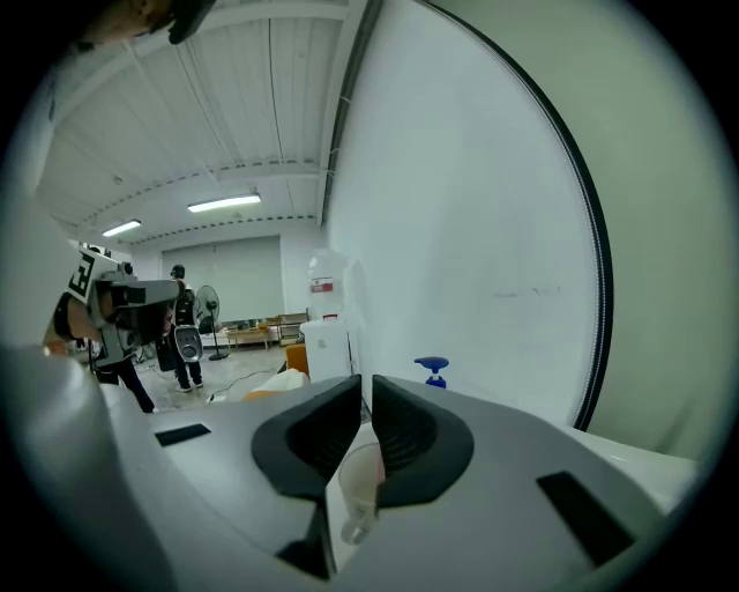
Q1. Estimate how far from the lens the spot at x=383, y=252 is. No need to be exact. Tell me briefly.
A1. Looks like 0.8m.

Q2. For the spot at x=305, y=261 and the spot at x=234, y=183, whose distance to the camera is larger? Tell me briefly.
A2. The spot at x=305, y=261, it's more distant.

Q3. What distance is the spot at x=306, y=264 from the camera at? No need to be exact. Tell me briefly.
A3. It's 3.8m away.

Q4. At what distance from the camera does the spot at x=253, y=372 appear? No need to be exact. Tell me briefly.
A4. About 2.2m from the camera.

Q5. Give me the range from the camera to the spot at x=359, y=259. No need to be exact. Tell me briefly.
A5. Around 1.1m.

